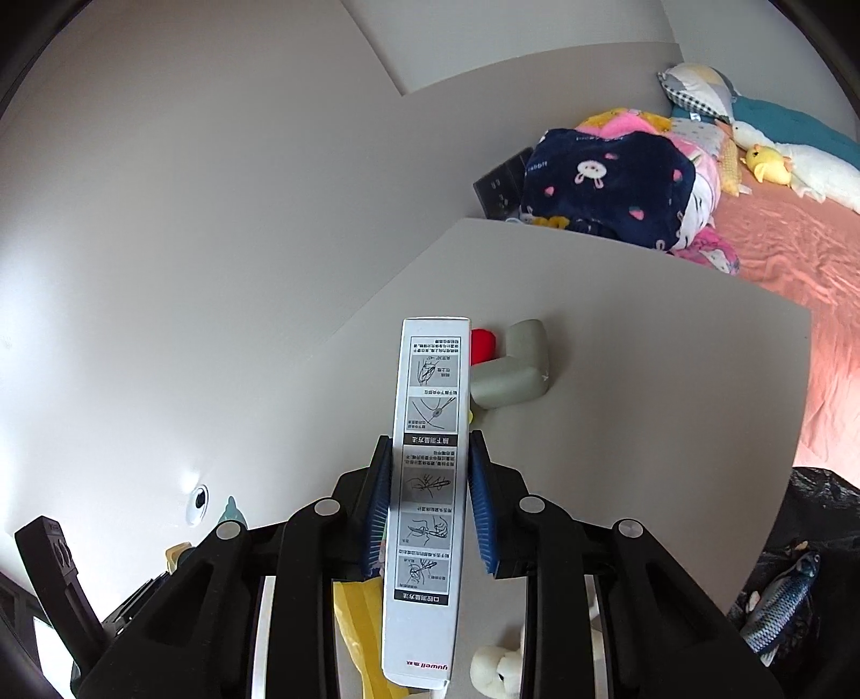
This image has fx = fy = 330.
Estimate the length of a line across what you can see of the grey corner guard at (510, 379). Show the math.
Real size ≈ 5.5 cm
Edges: (505, 335), (513, 405)
Apparent size = √((513 - 505)² + (405 - 335)²) = 70 px
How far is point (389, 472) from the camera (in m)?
0.11
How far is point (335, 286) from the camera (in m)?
0.40
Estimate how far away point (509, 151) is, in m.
0.48
